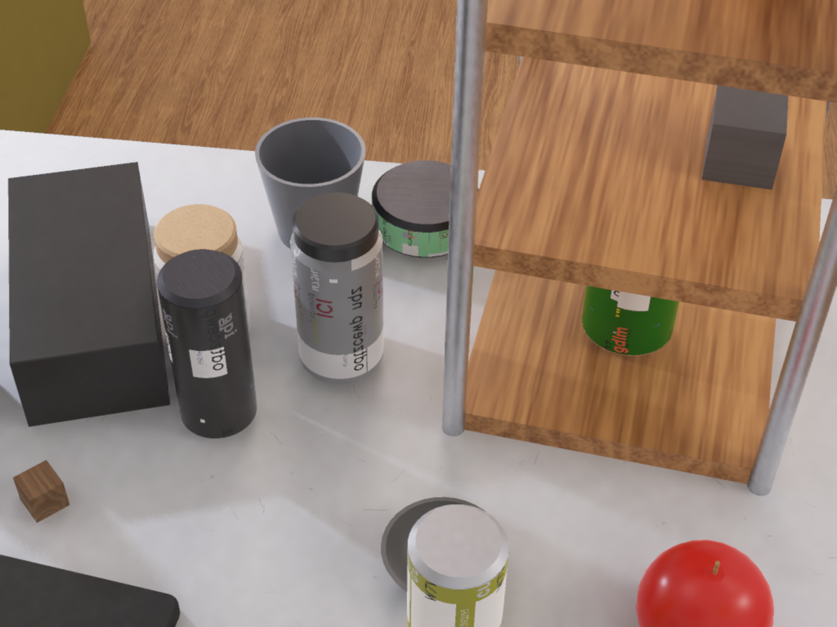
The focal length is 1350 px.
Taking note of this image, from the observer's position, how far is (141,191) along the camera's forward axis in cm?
101.6

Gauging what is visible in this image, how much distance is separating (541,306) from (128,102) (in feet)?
5.263

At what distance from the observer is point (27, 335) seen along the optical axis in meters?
0.899

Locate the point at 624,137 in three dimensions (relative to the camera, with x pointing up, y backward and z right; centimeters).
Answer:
(11.5, -88.1, 13.4)

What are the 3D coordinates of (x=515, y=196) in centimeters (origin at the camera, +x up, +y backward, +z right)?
(7.3, -83.8, 6.0)

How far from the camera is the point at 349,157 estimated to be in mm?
1047

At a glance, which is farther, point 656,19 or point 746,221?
point 746,221

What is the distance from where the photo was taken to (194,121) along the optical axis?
2389 mm

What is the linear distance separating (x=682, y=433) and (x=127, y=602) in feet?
1.234

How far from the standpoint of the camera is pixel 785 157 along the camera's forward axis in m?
0.867

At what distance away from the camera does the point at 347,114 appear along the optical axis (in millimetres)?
2407

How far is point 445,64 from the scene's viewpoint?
2517 millimetres

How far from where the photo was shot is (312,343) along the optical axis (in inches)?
36.61

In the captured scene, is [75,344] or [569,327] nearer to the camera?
[75,344]

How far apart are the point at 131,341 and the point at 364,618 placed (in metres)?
0.241

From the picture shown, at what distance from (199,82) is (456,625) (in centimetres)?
189.8

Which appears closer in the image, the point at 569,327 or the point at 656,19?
the point at 656,19
